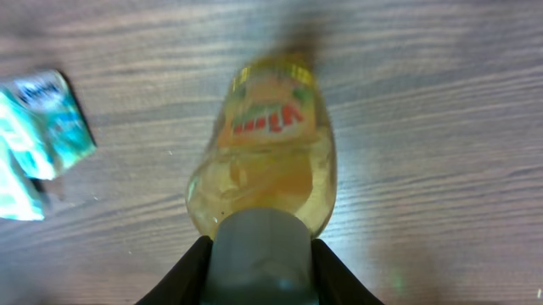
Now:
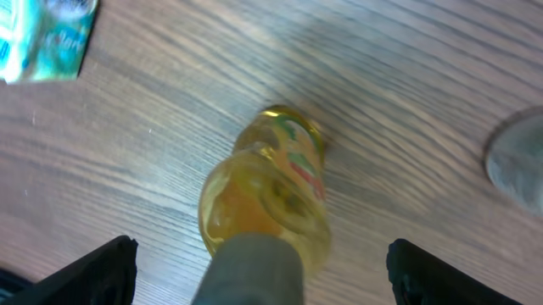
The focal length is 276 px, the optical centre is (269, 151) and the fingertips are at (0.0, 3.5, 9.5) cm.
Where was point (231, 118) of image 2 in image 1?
[220, 99]
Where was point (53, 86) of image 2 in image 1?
[87, 164]
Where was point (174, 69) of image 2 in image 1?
[150, 91]
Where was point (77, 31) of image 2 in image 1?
[67, 112]
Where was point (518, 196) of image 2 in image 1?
out of view
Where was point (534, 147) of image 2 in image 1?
out of view
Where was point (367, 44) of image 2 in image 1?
out of view
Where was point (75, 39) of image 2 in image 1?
[71, 119]
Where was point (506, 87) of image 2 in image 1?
out of view
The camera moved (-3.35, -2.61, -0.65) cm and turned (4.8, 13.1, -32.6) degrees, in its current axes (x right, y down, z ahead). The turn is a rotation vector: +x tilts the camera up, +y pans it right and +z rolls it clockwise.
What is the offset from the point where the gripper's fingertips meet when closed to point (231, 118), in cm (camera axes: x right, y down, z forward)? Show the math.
In image 1: (220, 99)
Lens distortion: small
Corrected for the turn = (220, 99) rotated by (-4.8, -13.1, 32.6) degrees = (188, 83)
Shift in x = 188 − 231 = -43 px
Pixels from centre = 188 − 269 = -81 px
Depth = (focal length × move right − pixels from centre × move ahead) / shift = (276 × (-3.35) − (-81) × (-0.65)) / (-43) = (-924.6 − 52.65) / (-43) = -977.25 / (-43) = 22.7 cm
Right of the camera = (x − centre x) × depth / focal length = (231 − 269) × 22.7 / 276 = -3.1 cm
Down from the camera = (y − centre y) × depth / focal length = (118 − 151) × 22.7 / 276 = -2.7 cm
Offset = (right, down, depth) − fingertips = (-3.1, -2.7, 22.7) − (0.0, 3.5, 9.5) = (-3.1, -6.2, 13.2) cm
Between the fingers? no
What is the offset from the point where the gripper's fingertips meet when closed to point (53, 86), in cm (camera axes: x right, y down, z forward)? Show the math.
In image 1: (87, 164)
Lens distortion: small
Corrected for the turn = (87, 164) rotated by (-4.8, -13.1, 32.6) degrees = (5, 51)
Shift in x = 5 − 53 = -48 px
Pixels from centre = 5 − 269 = -264 px
Depth = (focal length × move right − pixels from centre × move ahead) / shift = (276 × (-3.35) − (-264) × (-0.65)) / (-48) = (-924.6 − 171.6) / (-48) = -1096.2 / (-48) = 22.8 cm
Right of the camera ≈ -18.1 cm
Down from the camera ≈ -5.4 cm
Offset = (right, down, depth) − fingertips = (-18.1, -5.4, 22.8) − (0.0, 3.5, 9.5) = (-18.1, -8.9, 13.3) cm
Between the fingers? no
